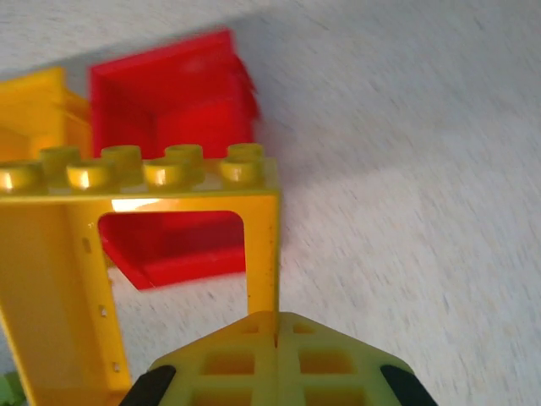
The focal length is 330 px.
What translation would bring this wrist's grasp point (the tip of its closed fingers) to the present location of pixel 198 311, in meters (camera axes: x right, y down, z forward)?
(-0.066, 0.057, 0.196)

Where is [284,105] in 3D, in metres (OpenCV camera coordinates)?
(0.012, -0.094, 0.308)

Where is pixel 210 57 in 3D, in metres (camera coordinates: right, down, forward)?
(-0.047, -0.115, 0.255)

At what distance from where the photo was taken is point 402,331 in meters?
0.257

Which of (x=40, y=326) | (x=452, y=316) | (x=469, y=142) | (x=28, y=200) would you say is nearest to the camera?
(x=28, y=200)

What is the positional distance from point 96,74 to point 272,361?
27.0cm

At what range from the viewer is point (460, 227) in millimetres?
262

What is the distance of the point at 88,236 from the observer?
9.4 cm

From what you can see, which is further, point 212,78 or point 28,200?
point 212,78

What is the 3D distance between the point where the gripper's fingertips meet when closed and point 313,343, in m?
0.024

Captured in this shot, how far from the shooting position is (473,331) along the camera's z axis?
9.75 inches

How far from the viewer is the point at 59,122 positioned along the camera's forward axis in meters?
0.255

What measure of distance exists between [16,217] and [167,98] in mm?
243

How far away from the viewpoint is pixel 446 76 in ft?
0.935

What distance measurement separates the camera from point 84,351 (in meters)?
0.103

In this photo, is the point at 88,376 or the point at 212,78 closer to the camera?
the point at 88,376

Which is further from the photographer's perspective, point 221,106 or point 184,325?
point 221,106

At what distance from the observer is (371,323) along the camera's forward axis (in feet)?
0.859

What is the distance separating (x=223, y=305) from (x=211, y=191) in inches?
9.43

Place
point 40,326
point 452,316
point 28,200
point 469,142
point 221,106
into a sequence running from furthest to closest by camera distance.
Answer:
point 221,106 → point 469,142 → point 452,316 → point 40,326 → point 28,200

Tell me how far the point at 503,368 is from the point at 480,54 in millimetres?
254

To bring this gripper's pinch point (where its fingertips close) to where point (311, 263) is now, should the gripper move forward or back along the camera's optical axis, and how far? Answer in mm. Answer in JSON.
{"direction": "forward", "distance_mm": 185}

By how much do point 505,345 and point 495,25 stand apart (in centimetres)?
26.5

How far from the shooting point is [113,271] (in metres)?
0.310

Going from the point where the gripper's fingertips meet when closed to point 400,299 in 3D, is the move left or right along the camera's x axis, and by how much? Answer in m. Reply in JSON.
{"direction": "right", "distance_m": 0.100}

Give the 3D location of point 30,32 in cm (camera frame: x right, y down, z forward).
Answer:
(-28.1, -20.2, 38.2)

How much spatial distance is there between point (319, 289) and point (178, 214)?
0.143 meters
